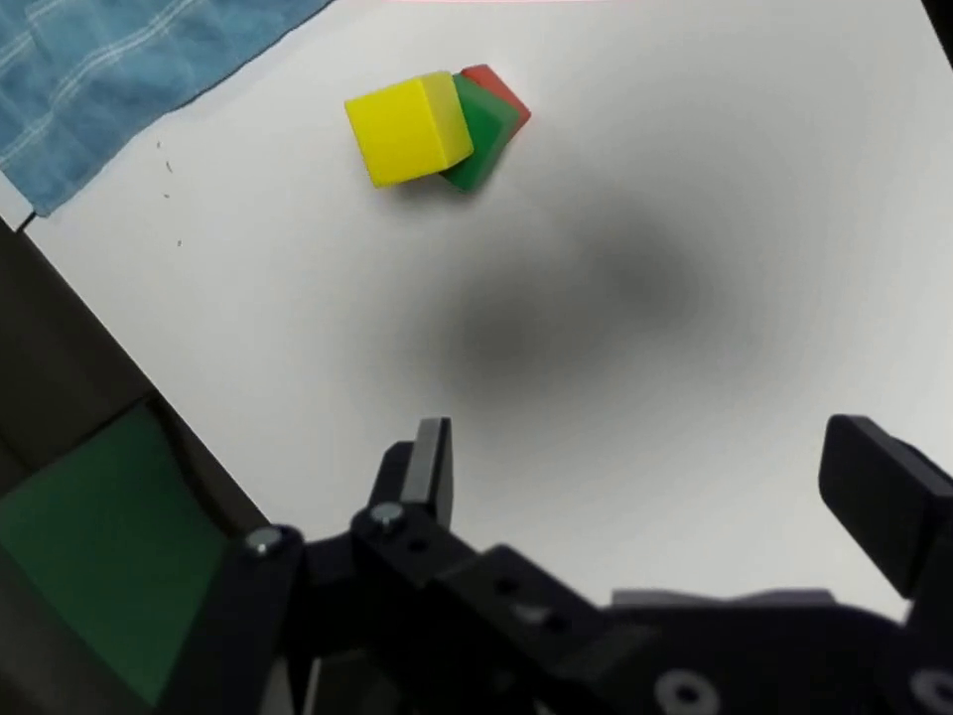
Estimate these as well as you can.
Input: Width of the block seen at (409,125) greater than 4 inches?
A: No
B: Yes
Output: A
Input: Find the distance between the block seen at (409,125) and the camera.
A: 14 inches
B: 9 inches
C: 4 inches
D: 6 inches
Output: A
